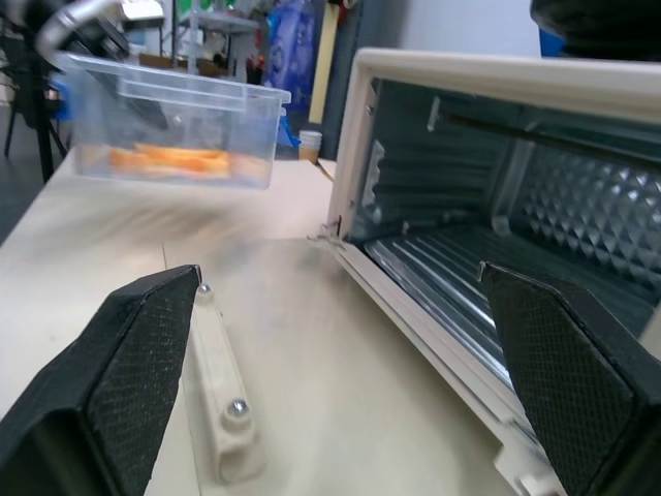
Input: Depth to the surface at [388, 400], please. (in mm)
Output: Maybe 241 millimeters.
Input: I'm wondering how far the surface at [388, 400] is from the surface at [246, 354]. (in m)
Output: The distance is about 0.096 meters.
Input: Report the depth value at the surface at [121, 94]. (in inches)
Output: Roughly 12.9 inches.
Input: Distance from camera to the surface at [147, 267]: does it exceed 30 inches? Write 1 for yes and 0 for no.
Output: 0
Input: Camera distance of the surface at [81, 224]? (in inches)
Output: Close to 16.5 inches.
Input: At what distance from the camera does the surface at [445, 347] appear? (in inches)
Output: It's 9.5 inches away.
